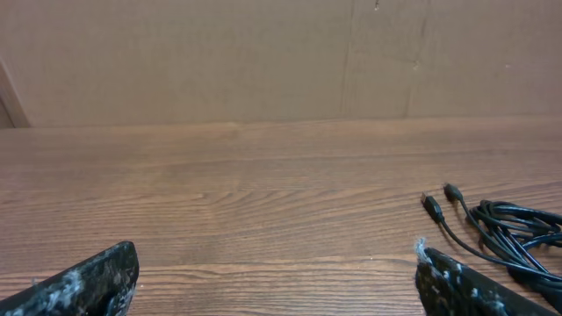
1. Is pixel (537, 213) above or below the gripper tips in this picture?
above
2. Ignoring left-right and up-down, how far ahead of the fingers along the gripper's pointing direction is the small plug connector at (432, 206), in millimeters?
220 millimeters
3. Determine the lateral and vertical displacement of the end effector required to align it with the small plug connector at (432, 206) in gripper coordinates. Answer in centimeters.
right 19 centimeters and down 14 centimeters
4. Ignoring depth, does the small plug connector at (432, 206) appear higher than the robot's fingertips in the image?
yes
